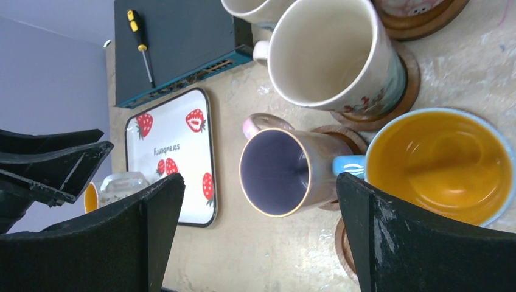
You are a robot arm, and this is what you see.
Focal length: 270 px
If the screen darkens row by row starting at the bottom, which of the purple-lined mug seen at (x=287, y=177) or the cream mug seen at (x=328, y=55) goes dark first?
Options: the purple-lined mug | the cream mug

the purple-lined mug

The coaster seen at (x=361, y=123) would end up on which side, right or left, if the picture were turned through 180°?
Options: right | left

left

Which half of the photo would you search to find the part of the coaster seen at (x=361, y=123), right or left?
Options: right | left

right

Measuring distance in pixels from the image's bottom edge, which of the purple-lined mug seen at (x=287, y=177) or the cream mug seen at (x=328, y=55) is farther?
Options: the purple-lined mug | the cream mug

the cream mug

